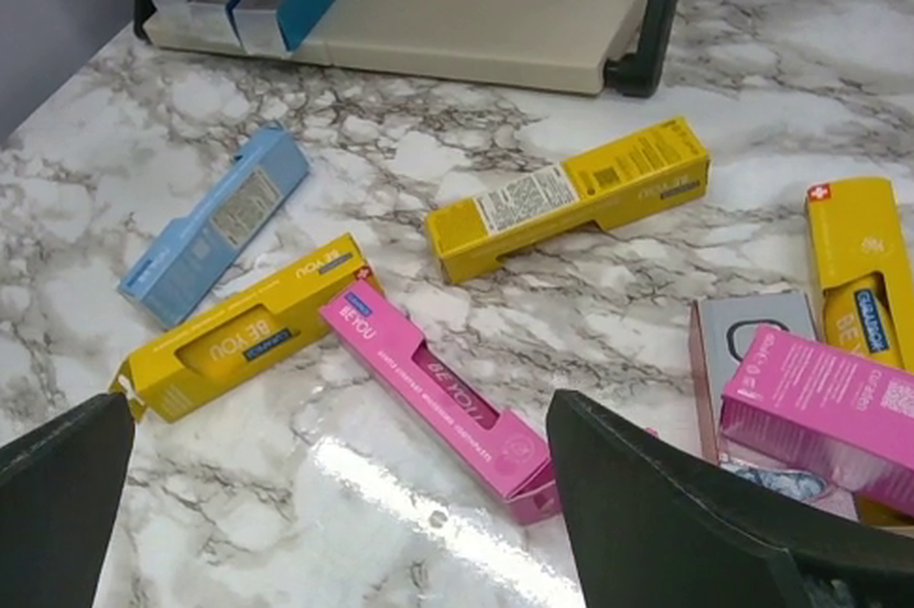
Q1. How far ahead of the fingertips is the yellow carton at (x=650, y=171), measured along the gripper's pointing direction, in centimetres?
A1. 23.9 centimetres.

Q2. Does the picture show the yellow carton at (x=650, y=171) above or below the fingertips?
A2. In the picture, the yellow carton at (x=650, y=171) is above the fingertips.

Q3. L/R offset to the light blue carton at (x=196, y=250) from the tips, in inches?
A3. For the light blue carton at (x=196, y=250): 4.2 inches left.

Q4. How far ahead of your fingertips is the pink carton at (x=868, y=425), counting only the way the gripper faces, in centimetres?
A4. Approximately 5.5 centimetres.

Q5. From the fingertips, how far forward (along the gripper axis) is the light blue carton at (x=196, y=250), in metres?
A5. Still 0.274 metres.

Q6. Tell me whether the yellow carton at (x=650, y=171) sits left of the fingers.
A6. no

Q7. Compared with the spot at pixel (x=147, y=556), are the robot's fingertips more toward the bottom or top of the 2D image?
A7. The robot's fingertips are nearer the top of the 2D image than the spot at pixel (x=147, y=556).

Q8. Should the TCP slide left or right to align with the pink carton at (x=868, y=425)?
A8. Pretty sure it's right.

